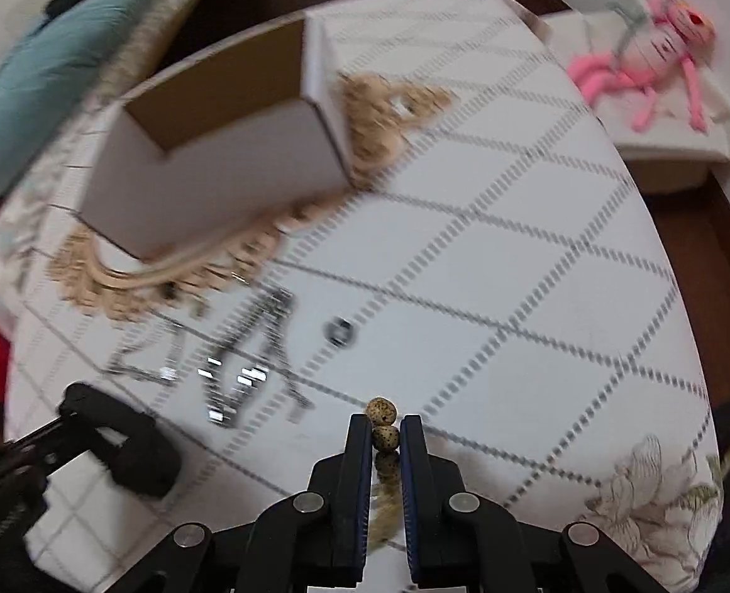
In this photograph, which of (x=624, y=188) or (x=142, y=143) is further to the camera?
(x=142, y=143)

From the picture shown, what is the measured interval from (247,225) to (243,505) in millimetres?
166

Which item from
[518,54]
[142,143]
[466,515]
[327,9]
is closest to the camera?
[466,515]

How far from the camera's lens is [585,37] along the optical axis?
55.9cm

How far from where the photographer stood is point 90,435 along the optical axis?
0.152 meters

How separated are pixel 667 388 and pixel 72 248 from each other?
469mm

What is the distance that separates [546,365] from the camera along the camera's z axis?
16.3 centimetres

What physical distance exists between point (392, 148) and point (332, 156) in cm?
4.9

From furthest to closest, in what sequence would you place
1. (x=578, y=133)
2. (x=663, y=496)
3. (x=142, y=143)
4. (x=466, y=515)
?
(x=142, y=143) > (x=578, y=133) > (x=663, y=496) > (x=466, y=515)

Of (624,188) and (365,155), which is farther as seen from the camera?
(365,155)

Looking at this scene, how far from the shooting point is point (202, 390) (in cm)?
20.2

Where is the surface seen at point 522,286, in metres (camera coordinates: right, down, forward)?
(0.077, -0.006, 0.180)

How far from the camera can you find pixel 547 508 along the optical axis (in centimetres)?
13.8

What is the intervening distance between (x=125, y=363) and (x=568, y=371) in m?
0.266

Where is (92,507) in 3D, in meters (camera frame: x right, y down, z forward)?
(-0.195, 0.141, 0.192)

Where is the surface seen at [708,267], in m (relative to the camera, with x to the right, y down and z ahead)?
(0.659, -0.074, 0.528)

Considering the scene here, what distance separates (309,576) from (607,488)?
0.145 metres

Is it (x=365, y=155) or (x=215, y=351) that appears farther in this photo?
(x=365, y=155)

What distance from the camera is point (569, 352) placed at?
0.162m

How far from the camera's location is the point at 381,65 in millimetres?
274

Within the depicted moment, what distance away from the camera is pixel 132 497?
0.188 m

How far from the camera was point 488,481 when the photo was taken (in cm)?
15.0

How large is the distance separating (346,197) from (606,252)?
15.0 centimetres
